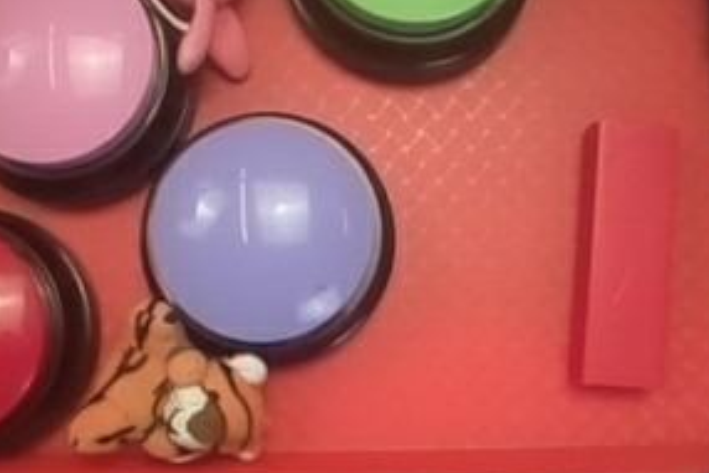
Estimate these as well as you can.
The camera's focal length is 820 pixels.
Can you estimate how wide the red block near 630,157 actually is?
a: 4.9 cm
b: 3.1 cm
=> b
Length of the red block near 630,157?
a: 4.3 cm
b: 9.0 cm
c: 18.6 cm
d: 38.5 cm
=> b
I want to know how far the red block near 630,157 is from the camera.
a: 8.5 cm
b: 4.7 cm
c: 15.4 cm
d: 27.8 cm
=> d
